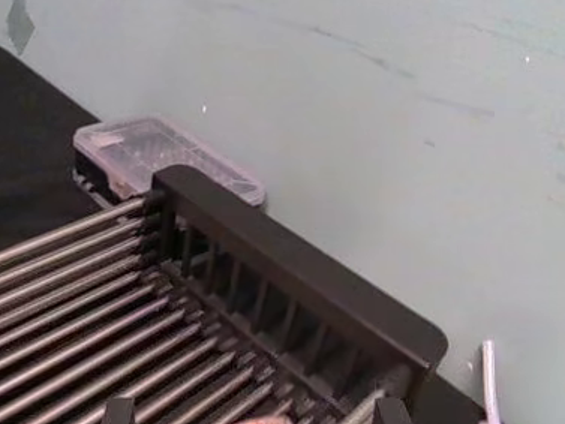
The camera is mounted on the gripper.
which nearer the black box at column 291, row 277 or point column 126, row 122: The black box at column 291, row 277
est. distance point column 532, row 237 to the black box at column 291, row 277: 13.9 cm
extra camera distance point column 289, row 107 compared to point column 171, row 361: 9.2 cm
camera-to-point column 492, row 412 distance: 37.0 cm
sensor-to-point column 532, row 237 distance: 34.5 cm
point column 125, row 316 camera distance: 37.8 cm
